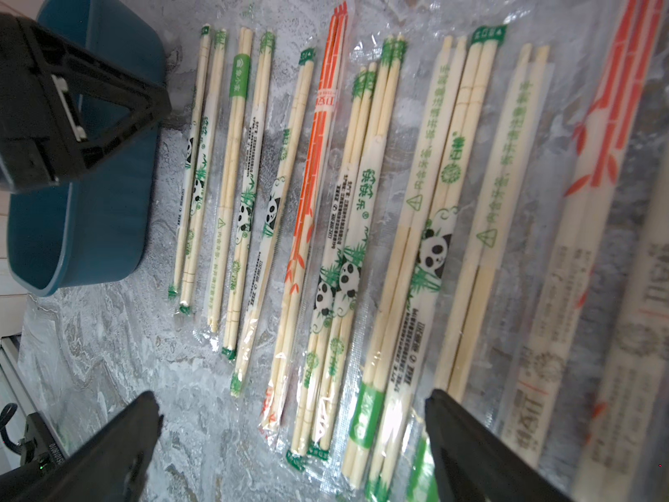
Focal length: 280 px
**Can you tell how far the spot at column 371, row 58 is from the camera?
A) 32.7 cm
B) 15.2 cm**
B) 15.2 cm

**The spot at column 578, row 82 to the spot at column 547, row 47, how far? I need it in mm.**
17 mm

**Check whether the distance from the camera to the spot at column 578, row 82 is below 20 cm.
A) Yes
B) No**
A) Yes

